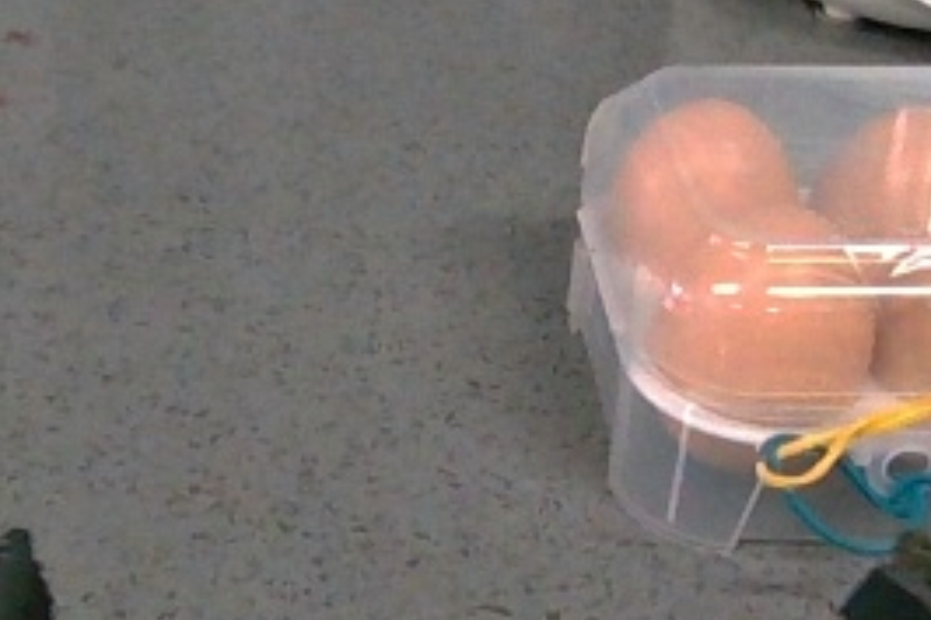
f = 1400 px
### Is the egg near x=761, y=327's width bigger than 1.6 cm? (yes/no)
Yes.

